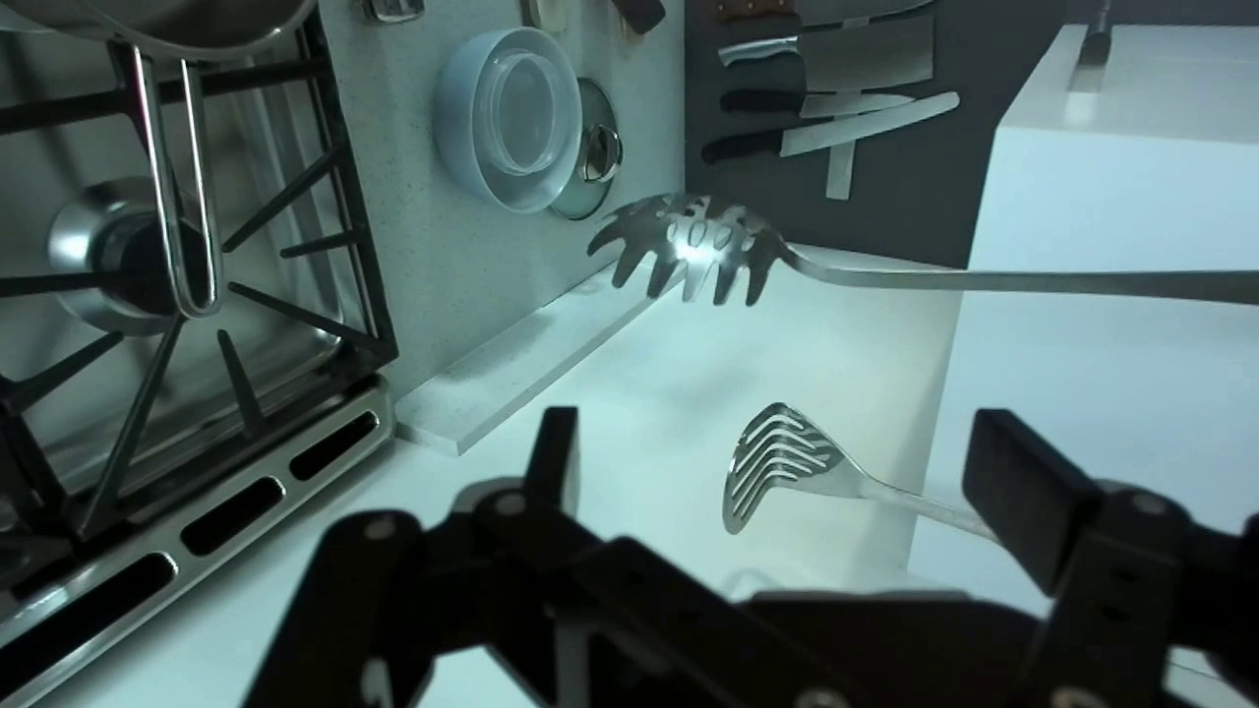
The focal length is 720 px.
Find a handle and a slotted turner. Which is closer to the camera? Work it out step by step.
Handle: pixel (753, 50), depth ≈ 105.0 cm
Slotted turner: pixel (789, 458), depth ≈ 48.8 cm
Compare the depths: 48.8 < 105.0
Closer: slotted turner
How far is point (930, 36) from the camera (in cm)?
93.7
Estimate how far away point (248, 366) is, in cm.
57.5
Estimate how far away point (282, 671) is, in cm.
8.1
